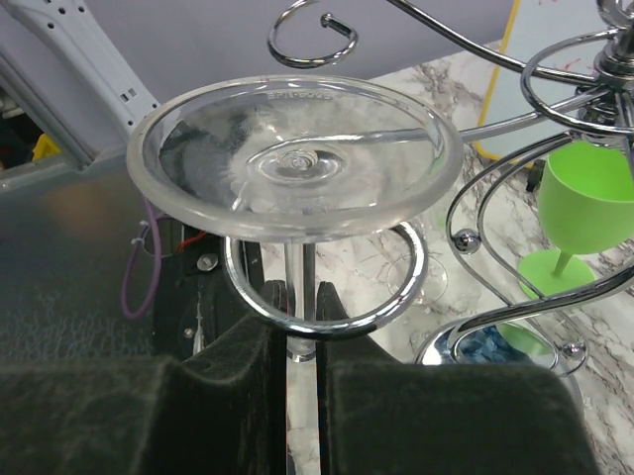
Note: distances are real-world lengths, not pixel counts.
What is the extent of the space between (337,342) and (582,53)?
0.510 m

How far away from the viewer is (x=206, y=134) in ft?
0.296

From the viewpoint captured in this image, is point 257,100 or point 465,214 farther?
point 465,214

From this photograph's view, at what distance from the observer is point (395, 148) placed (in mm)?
86

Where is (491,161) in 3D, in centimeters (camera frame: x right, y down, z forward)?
(23.7, -10.8, 53.2)

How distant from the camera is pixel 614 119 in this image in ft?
0.381

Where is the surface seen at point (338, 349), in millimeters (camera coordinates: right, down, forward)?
(4, 23, 82)

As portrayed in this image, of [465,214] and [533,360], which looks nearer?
[533,360]

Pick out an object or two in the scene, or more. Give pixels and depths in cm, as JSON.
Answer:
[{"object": "rack", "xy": [343, 327], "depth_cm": 9.2}]

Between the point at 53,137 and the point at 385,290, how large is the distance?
67.0 cm

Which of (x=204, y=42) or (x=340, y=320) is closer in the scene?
(x=340, y=320)

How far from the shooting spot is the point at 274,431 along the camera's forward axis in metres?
0.085

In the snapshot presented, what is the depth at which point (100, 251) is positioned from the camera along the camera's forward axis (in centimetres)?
59.3

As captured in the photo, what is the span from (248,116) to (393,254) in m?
0.400

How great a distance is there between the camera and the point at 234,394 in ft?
0.162

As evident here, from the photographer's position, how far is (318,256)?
0.500 metres

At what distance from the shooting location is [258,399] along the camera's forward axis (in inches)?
2.61

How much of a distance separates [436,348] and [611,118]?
0.297 meters
